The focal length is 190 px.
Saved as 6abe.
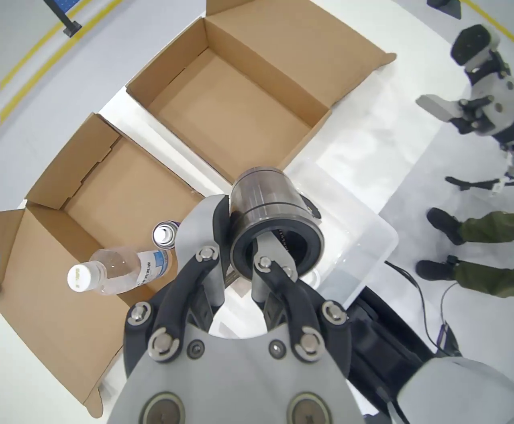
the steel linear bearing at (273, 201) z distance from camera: 11.8 cm.
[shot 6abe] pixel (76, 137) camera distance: 33.0 cm.
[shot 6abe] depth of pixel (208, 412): 4.6 cm.
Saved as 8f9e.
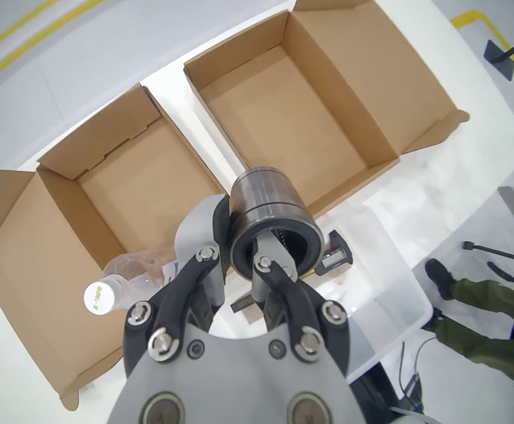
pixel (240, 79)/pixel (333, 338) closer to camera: Pixel (333, 338).
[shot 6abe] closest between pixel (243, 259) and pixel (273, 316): Pixel (273, 316).
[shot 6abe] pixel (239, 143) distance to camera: 39.5 cm.
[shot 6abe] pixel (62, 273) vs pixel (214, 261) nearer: Pixel (214, 261).
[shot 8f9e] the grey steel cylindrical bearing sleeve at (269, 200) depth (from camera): 11.9 cm.
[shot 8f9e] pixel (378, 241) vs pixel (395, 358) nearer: Pixel (378, 241).
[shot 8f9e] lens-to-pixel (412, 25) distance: 38.7 cm.
